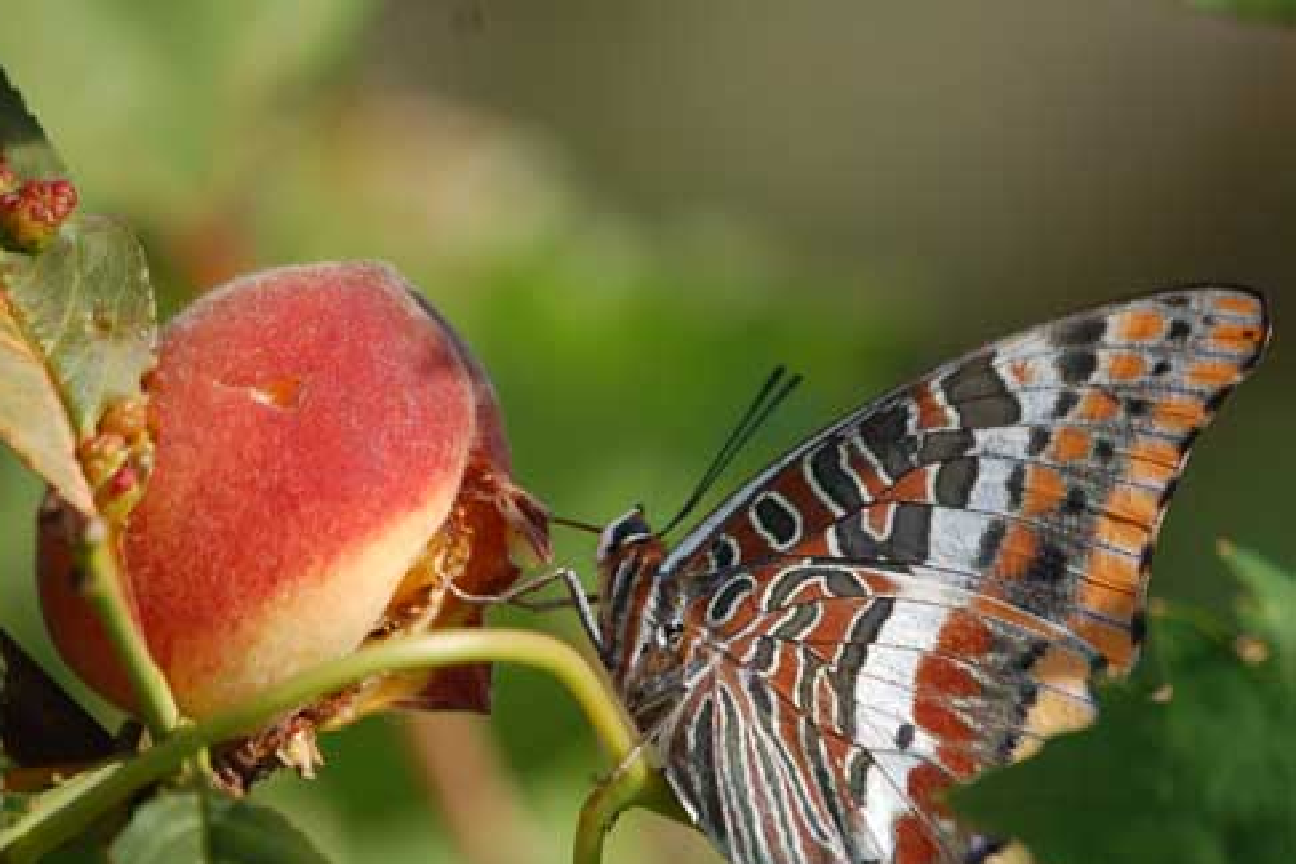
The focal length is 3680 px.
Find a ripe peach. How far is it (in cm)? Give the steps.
Pixel: (308, 494)
Edge pixels: (121, 702), (446, 329)
Span in pixels = √((446 − 121)² + (702 − 329)²) = 495 px
True span ≈ 3.0 cm
Depth = focal length × true span / span in pixels = 3680 × 3.0 / 495 = 22.3 cm
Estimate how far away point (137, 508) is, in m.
0.22
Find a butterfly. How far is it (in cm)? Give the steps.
Pixel: (916, 606)
Edge pixels: (702, 830), (1220, 286)
Span in pixels = √((1220 − 702)² + (830 − 286)²) = 751 px
True span ≈ 5.0 cm
Depth = focal length × true span / span in pixels = 3680 × 5.0 / 751 = 24.5 cm
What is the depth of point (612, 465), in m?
0.35
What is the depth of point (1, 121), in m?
0.22
